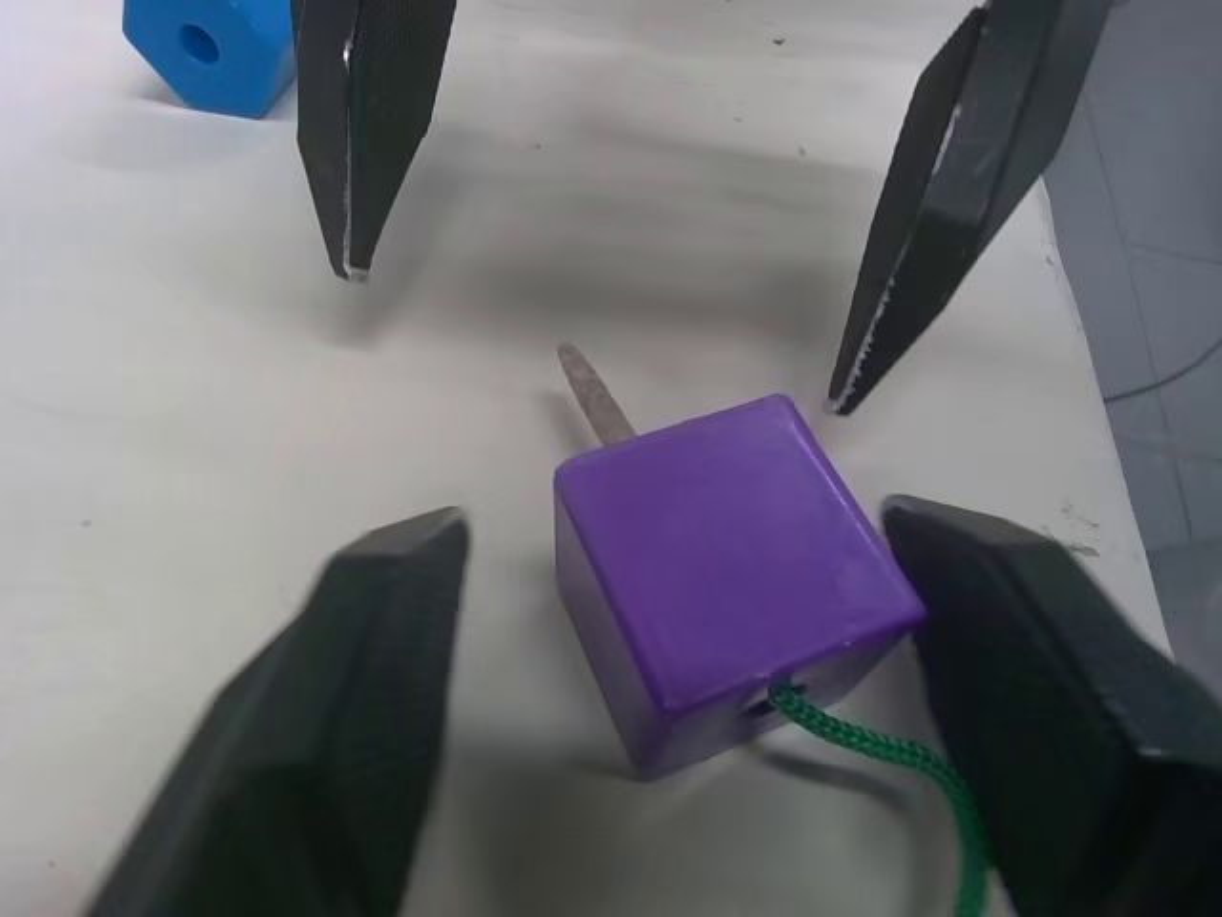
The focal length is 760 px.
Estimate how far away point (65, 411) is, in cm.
11.6
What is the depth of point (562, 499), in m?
0.085
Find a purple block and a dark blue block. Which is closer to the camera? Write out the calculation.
Purple block: at (728, 575), depth: about 8.2 cm
Dark blue block: at (201, 48), depth: about 14.9 cm
Depths: 8.2 < 14.9
Closer: purple block
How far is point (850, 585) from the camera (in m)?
0.080
